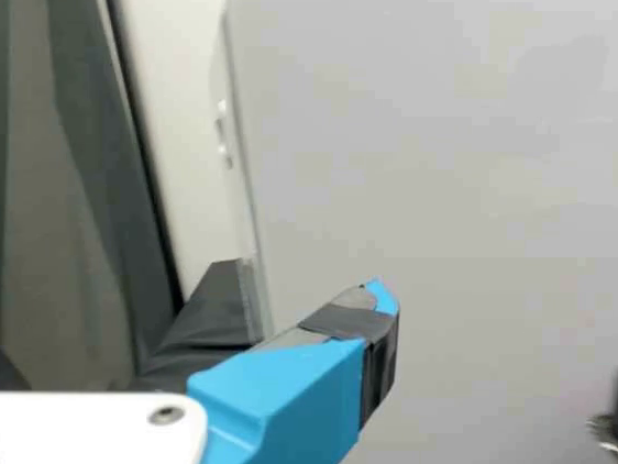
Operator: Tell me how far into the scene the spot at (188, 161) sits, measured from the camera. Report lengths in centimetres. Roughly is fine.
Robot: 98 centimetres
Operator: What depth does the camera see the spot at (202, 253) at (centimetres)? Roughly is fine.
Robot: 102 centimetres
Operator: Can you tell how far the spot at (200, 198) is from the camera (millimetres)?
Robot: 993 millimetres
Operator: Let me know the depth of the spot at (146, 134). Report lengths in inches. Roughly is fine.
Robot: 38 inches
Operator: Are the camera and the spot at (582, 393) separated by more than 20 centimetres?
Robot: yes
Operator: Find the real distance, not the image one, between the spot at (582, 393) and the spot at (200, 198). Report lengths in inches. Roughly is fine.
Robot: 32 inches
